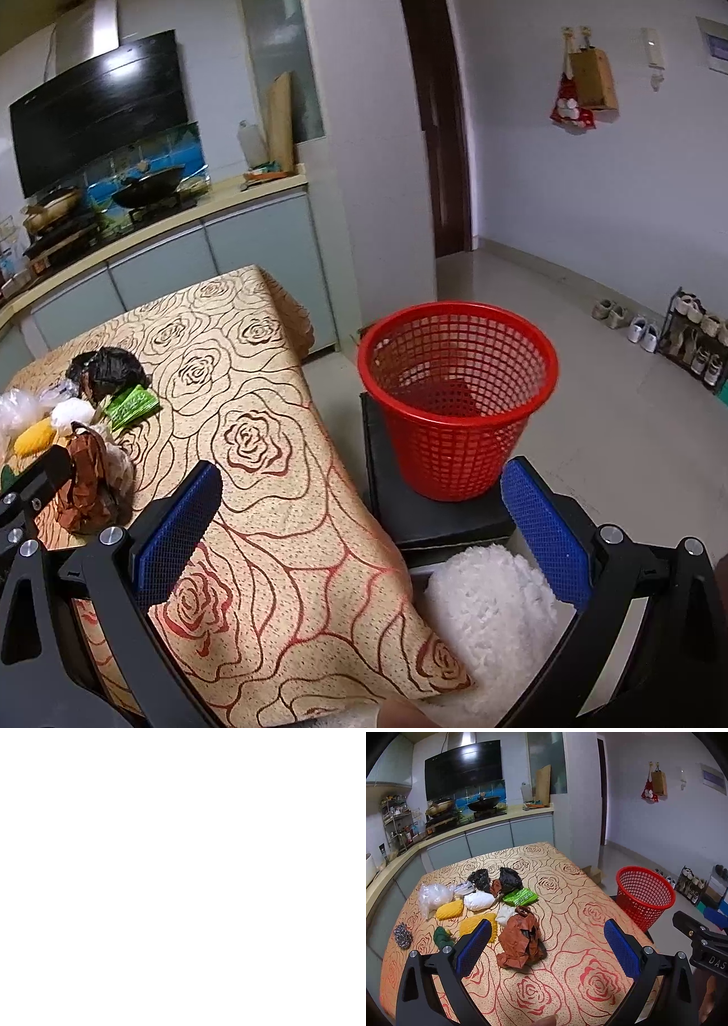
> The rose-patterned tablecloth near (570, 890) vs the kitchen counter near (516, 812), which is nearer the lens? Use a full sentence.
Of the rose-patterned tablecloth near (570, 890) and the kitchen counter near (516, 812), nearest the camera position is the rose-patterned tablecloth.
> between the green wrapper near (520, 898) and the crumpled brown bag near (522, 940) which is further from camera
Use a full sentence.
From the camera's viewpoint, the farther of the green wrapper near (520, 898) and the crumpled brown bag near (522, 940) is the green wrapper.
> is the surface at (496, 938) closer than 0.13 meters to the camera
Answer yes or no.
no
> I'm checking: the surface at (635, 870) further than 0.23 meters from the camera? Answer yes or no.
yes
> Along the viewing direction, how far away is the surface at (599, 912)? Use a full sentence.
Seen from the camera, the surface at (599, 912) lies at a depth of 0.264 meters.
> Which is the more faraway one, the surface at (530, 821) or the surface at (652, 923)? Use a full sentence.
Between the surface at (530, 821) and the surface at (652, 923), the greater distance from the camera belongs to the surface at (530, 821).
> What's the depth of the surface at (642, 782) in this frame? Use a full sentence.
The surface at (642, 782) lies at roughly 1.205 meters from the camera.
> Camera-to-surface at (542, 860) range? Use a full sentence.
The camera sees the surface at (542, 860) at a depth of 0.468 meters.
